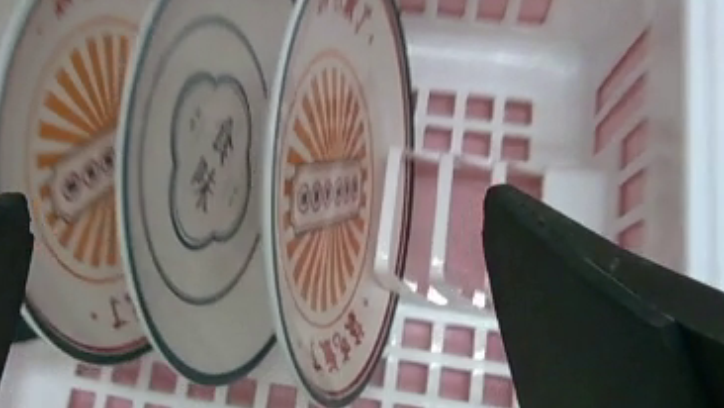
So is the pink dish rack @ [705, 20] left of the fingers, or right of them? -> right
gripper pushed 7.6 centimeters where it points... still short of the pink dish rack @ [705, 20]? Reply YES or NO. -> YES
